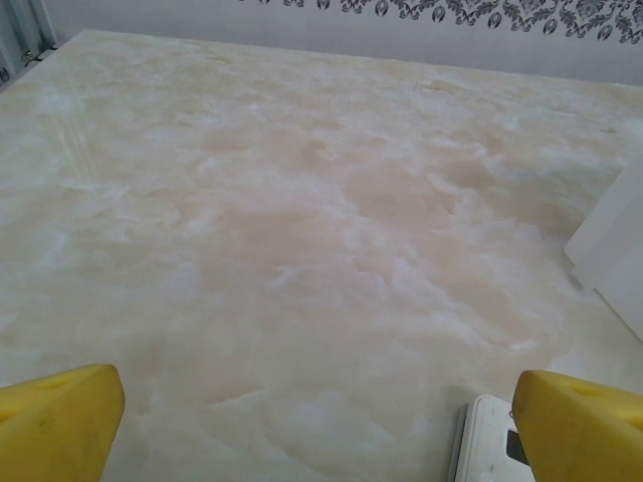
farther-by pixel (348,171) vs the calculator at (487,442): 5.1 inches
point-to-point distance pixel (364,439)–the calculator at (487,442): 1.7 inches
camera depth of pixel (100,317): 6.8 inches
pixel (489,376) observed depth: 6.7 inches
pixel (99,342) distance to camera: 6.5 inches
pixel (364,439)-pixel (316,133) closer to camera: pixel (364,439)
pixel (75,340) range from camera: 6.5 inches
